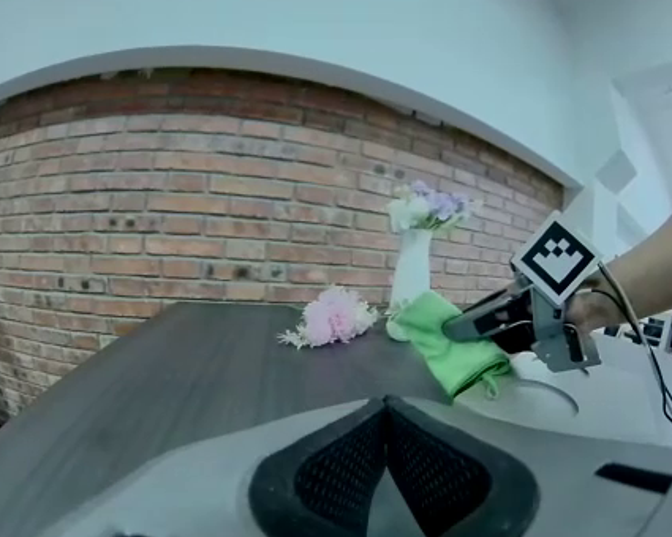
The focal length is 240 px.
Input: How far apart, point to point, are the cloth at x=451, y=345 and the spot at pixel x=396, y=218?
Output: roughly 31.1 cm
Input: What distance is the spot at pixel x=457, y=128 from the camera at?
Output: roughly 78.2 cm
Input: Need depth of the cloth at x=451, y=345 from the camera.
Output: roughly 27.7 cm
Input: Camera-to-spot at pixel x=198, y=244 range?
Output: roughly 64.0 cm
Input: Guess how far the spot at pixel x=408, y=149 is from the lens.
Output: roughly 74.8 cm
Input: In this picture, how far from the camera is the spot at pixel x=557, y=310?
Output: roughly 16.5 cm
